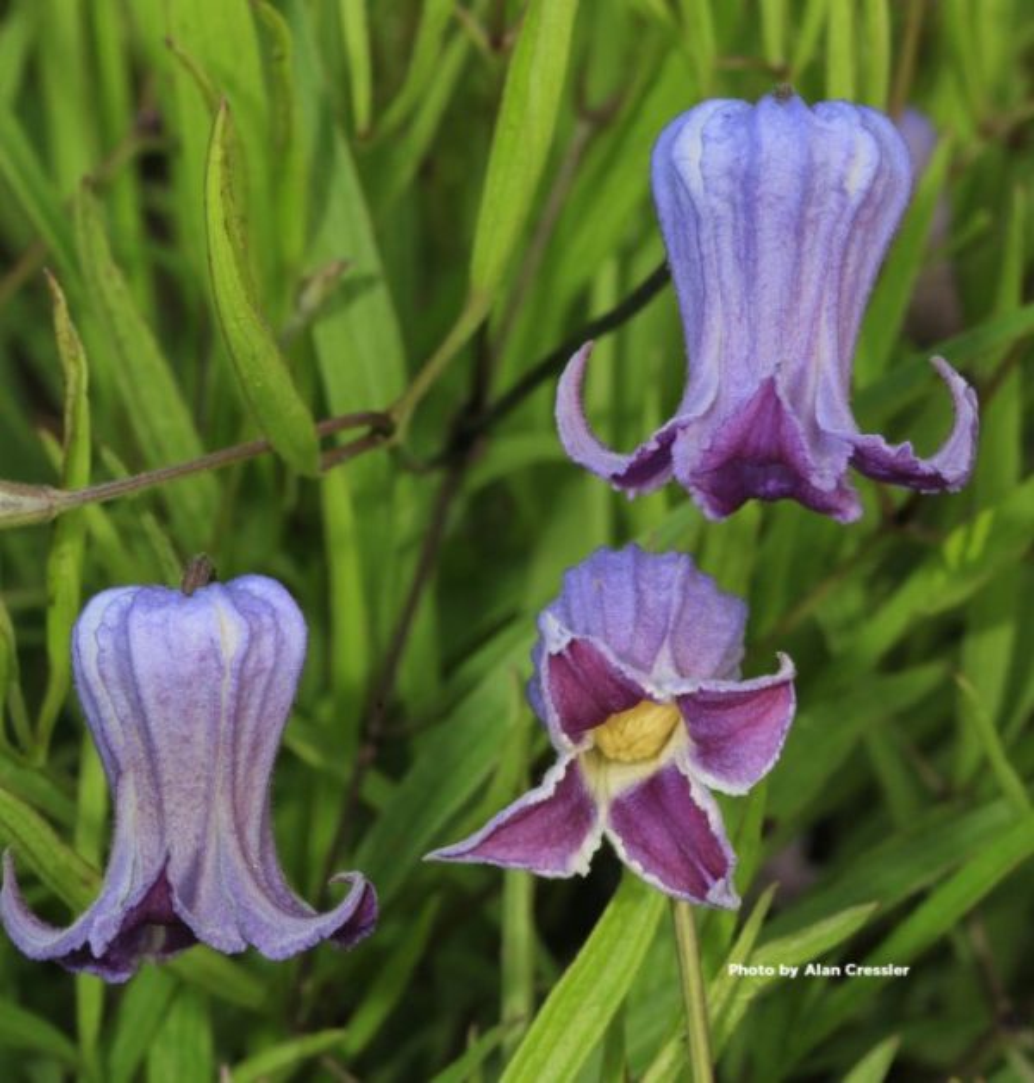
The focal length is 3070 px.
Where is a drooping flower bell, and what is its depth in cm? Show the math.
Pixel: (774, 311)
Endpoints: (760, 497), (788, 93)
Apparent span = sqrt((788 - 760)^2 + (497 - 93)^2) = 405 px
Actual span: about 3.0 cm
Distance = focal length * actual span / apparent span = 3070 * 3.0 / 405 = 22.7 cm
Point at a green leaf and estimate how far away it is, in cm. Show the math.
Pixel: (247, 316)
Endpoints: (219, 109), (298, 471)
Apparent span = sqrt((298 - 219)^2 + (471 - 109)^2) = 371 px
Actual span: about 2.8 cm
Distance = focal length * actual span / apparent span = 3070 * 2.8 / 371 = 23.2 cm
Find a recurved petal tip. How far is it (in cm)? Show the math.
Pixel: (538, 830)
Endpoints: (428, 859), (595, 806)
Apparent span = sqrt((595 - 428)^2 + (859 - 806)^2) = 175 px
Actual span: about 1.3 cm
Distance = focal length * actual span / apparent span = 3070 * 1.3 / 175 = 22.8 cm
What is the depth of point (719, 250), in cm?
22.7
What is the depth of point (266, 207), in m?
0.286
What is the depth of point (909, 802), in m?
0.296
